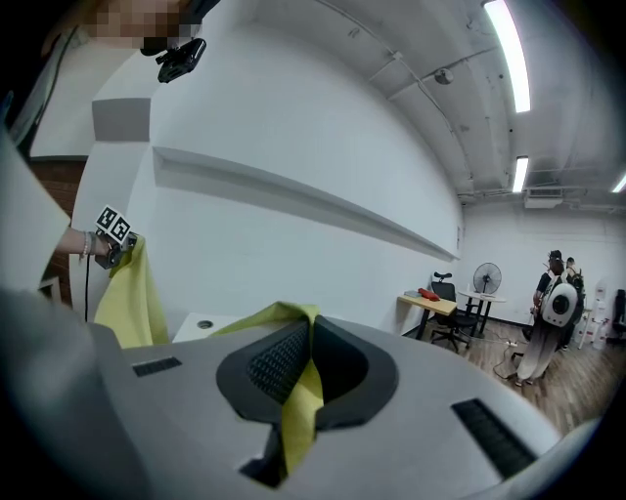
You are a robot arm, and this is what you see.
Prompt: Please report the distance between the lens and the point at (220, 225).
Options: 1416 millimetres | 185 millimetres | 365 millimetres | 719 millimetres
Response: 719 millimetres

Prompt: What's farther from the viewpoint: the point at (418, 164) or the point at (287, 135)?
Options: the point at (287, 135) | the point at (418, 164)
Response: the point at (418, 164)

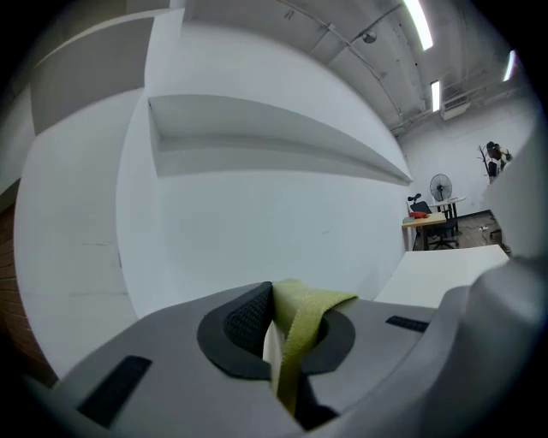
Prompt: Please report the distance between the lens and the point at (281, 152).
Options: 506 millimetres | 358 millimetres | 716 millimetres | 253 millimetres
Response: 506 millimetres

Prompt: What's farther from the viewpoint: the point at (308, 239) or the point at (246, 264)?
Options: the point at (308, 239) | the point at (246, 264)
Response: the point at (308, 239)

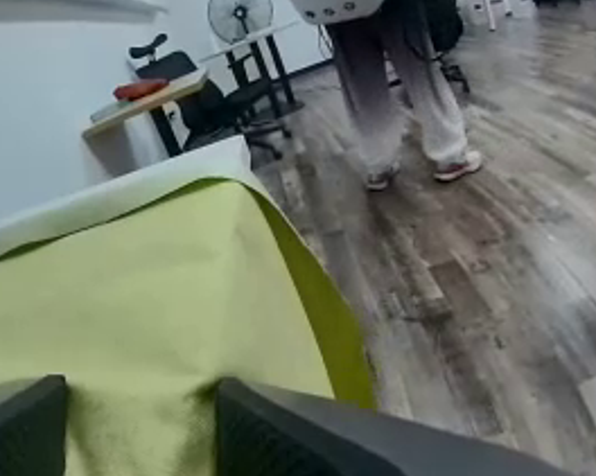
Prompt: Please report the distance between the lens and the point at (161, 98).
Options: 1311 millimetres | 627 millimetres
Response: 1311 millimetres

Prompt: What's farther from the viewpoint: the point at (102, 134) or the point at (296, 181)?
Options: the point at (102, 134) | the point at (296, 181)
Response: the point at (296, 181)

